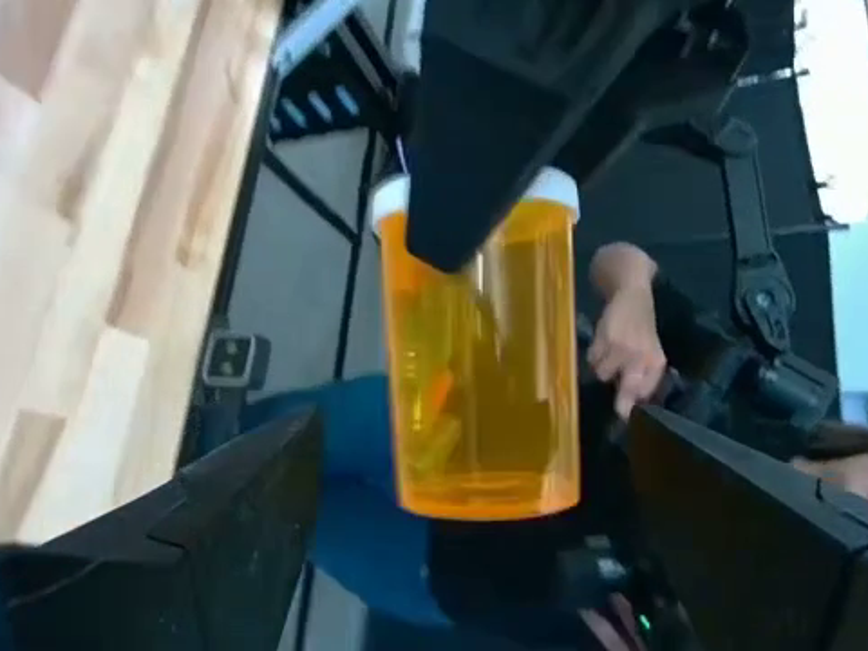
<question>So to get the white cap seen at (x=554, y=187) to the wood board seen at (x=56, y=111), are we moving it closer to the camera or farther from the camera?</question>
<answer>Farther.</answer>
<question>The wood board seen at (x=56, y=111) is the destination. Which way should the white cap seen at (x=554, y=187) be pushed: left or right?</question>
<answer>Left.</answer>
